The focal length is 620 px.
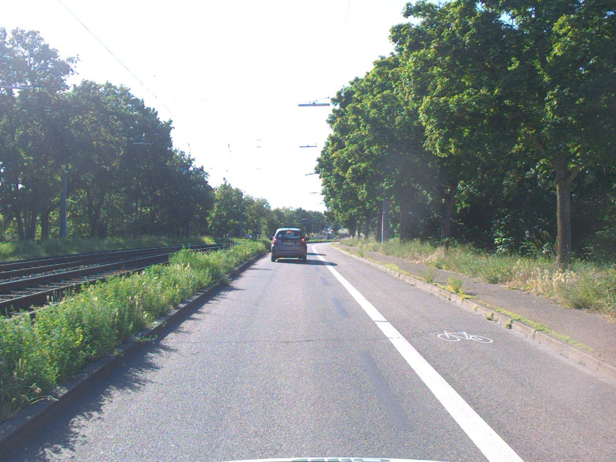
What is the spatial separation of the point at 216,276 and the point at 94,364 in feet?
31.3

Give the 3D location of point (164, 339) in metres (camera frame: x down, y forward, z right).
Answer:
(1.39, 8.35, -1.93)

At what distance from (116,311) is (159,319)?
1968 mm

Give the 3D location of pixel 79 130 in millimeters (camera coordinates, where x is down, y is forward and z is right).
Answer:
(-6156, 40061, -14764)

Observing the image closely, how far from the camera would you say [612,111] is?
14.2 metres

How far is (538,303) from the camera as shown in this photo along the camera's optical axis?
12.3 m

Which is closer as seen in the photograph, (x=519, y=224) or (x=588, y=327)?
(x=588, y=327)

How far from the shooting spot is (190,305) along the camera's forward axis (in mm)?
11299

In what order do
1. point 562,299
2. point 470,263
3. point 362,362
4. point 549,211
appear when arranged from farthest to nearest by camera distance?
point 549,211 → point 470,263 → point 562,299 → point 362,362

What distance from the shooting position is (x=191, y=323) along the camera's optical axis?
981 cm

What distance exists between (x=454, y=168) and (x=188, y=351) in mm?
19411

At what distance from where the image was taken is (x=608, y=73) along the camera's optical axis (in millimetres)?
12864

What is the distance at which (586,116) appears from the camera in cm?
1434

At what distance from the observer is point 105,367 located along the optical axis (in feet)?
20.3

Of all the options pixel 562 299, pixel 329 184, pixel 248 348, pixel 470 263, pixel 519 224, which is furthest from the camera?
pixel 329 184

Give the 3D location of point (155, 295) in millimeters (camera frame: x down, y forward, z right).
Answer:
(991, 9944, -2443)

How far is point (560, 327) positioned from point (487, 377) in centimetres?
343

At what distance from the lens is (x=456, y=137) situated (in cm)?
1501

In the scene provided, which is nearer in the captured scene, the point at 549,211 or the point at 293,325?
the point at 293,325

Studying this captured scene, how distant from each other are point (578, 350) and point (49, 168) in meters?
37.5

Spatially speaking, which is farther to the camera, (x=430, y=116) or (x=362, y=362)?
(x=430, y=116)

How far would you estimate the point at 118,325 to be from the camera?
7.22 meters

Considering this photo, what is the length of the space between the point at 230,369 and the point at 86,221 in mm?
70716
